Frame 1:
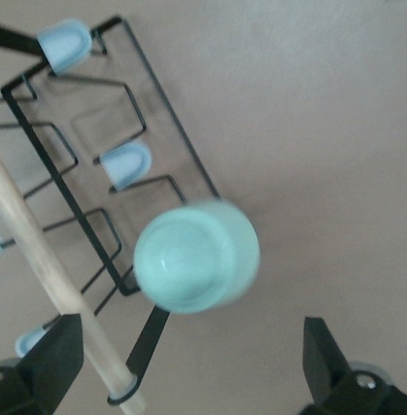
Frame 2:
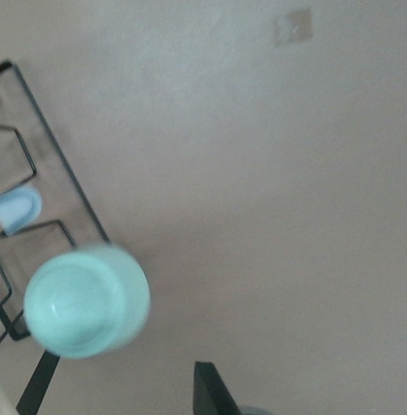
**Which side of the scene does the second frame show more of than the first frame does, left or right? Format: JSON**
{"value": "right"}

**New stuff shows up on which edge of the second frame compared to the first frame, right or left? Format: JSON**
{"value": "right"}

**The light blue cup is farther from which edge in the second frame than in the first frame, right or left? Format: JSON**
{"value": "right"}

